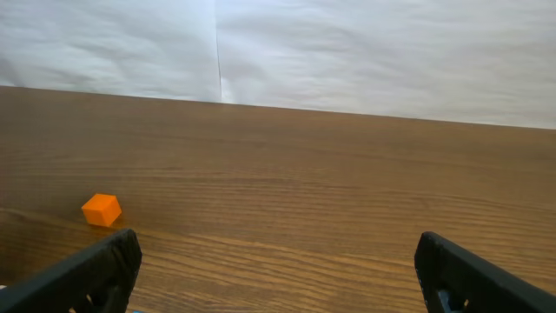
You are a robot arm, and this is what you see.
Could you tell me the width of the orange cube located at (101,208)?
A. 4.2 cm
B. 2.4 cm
A.

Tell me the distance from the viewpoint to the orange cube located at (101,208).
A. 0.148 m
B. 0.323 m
B.

